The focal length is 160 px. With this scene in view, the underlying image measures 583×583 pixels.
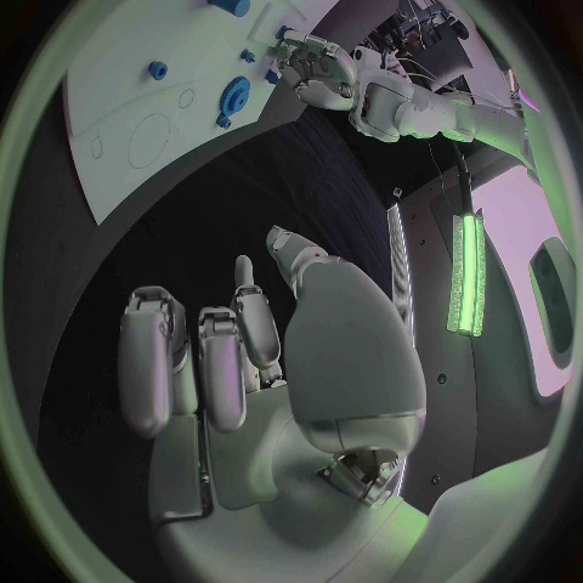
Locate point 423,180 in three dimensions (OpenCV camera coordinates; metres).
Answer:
(2.257, -1.472, 1.927)

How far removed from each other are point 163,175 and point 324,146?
196.9cm

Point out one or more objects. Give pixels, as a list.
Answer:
- gear [237, 91]
- board [120, 98]

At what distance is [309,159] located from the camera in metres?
1.29

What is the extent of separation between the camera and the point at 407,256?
5.772ft

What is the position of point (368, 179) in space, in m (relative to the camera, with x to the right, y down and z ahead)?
(1.446, -1.591, 2.449)

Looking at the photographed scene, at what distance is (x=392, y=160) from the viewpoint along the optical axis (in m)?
2.07

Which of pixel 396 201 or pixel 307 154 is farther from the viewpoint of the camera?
pixel 396 201

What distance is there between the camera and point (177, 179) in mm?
248

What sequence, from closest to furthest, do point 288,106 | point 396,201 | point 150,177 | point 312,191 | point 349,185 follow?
point 150,177, point 288,106, point 312,191, point 349,185, point 396,201

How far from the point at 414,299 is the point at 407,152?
1.96 m

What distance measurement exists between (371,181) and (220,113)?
3124mm

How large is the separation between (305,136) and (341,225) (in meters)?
0.84

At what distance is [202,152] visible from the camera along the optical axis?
0.26 metres

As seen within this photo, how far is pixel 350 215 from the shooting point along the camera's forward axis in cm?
154.1

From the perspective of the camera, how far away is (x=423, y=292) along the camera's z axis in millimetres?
1364

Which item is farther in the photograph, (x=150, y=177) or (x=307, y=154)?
(x=307, y=154)

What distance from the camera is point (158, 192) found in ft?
0.71
